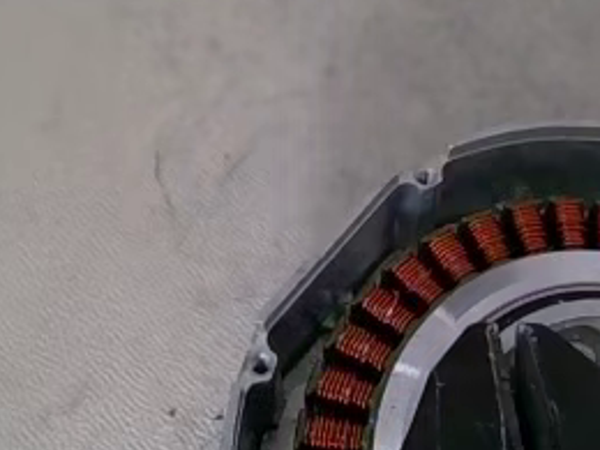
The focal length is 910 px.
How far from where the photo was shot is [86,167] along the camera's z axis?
0.499ft

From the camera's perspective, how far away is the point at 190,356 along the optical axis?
5.37 inches

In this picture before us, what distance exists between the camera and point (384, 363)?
4.14 inches

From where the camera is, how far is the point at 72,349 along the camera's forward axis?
0.450 feet

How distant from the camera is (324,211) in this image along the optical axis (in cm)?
14.8

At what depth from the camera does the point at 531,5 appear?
0.168 meters

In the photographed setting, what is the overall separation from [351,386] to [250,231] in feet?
0.147

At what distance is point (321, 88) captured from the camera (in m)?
0.159

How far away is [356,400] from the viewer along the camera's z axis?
107 mm

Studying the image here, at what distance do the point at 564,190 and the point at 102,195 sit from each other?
73mm

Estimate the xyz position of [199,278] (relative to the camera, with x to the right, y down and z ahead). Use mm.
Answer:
(-15, 8, 143)

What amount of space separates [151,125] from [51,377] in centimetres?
4.5

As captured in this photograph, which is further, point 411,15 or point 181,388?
point 411,15

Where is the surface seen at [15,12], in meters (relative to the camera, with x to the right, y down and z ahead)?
(-0.050, -0.038, 0.167)

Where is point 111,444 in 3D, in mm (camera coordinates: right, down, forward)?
(-26, 31, 131)

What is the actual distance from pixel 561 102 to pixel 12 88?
95 millimetres

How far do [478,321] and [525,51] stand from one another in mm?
80

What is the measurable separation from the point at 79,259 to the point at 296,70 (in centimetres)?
4.9

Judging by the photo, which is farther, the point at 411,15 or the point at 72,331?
the point at 411,15

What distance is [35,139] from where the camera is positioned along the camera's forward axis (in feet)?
0.507
